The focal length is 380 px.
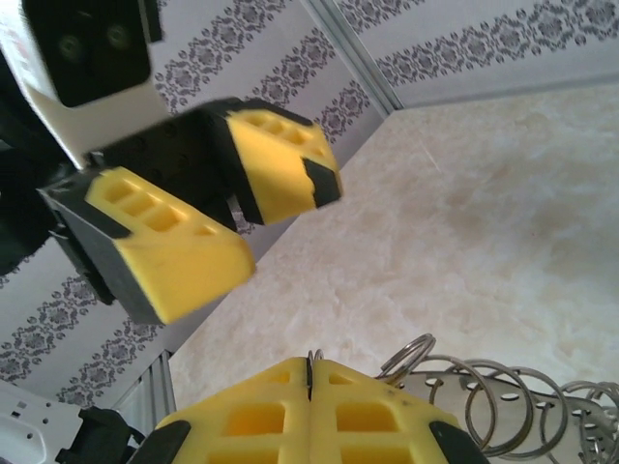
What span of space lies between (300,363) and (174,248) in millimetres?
54

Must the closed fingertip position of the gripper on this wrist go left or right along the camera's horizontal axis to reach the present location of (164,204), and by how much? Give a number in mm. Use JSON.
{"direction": "left", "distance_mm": 49}

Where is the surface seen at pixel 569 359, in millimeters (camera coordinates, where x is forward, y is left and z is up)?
(288, -198, -94)

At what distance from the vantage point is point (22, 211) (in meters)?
0.228

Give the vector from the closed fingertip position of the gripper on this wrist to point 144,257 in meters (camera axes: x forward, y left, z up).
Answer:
(0.021, 0.050, 0.029)

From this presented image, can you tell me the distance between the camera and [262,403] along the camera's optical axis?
2.78 inches

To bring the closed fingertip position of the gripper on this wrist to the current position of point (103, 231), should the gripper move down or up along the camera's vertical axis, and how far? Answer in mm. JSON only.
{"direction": "up", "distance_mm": 37}

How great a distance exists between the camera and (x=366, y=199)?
0.656 m

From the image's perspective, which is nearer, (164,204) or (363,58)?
(164,204)

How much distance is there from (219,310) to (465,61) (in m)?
0.633

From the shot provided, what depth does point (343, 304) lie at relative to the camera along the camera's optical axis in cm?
51.0

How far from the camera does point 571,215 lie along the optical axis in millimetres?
369

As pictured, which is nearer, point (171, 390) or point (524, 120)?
point (524, 120)

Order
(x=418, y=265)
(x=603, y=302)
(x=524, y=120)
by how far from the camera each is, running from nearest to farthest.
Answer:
(x=603, y=302) → (x=418, y=265) → (x=524, y=120)

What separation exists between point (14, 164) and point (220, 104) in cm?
14.3

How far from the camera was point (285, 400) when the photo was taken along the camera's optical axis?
0.070m

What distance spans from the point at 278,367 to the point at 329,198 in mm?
88

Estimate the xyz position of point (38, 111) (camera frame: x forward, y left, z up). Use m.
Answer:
(0.151, 0.109, 0.050)

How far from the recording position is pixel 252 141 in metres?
0.168

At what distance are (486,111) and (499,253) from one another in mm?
300

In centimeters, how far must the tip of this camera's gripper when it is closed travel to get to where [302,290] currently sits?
50.7

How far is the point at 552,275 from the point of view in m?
0.340

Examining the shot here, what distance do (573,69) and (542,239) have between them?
296 millimetres

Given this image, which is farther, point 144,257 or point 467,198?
point 467,198

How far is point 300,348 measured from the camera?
19.95 inches

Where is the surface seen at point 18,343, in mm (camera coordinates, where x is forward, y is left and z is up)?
(679, 525, -194)

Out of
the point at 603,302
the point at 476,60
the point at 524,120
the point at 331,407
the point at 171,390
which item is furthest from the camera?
the point at 171,390
